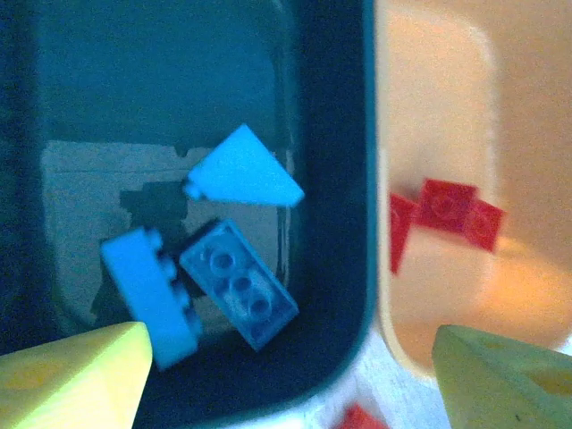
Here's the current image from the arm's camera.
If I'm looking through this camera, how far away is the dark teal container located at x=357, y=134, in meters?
0.166 m
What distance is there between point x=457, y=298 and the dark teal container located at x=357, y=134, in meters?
0.171 m
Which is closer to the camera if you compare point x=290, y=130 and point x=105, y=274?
Point x=105, y=274
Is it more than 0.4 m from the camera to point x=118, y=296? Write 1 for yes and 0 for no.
0
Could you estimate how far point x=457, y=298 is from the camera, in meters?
0.264 m
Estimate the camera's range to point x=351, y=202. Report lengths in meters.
0.171 m
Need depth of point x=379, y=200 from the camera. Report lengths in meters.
0.162 m
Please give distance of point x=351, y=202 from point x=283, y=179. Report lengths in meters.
0.036 m
